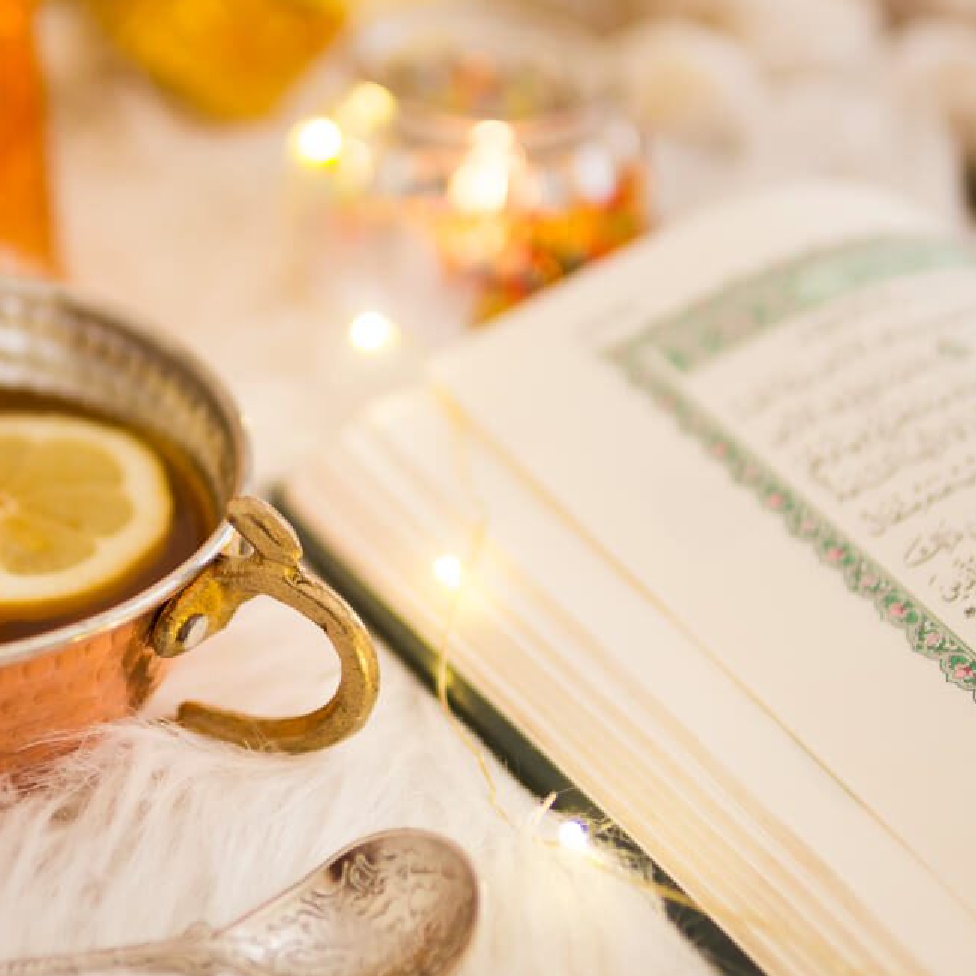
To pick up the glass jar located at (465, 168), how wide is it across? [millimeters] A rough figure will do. My estimate is 73 mm.
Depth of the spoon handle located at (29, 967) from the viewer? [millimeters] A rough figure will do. Estimated at 263 mm.
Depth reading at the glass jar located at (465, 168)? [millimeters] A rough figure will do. Depth: 406 mm.
